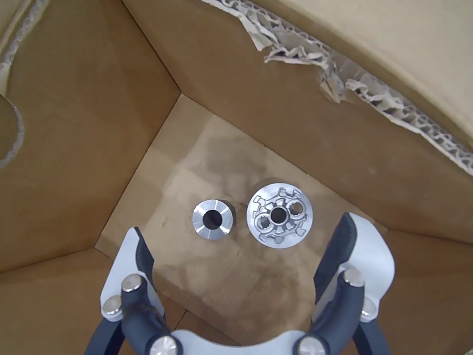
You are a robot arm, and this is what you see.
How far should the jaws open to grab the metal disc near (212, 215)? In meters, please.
approximately 0.037 meters
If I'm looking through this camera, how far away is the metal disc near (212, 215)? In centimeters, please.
approximately 18.6 centimeters
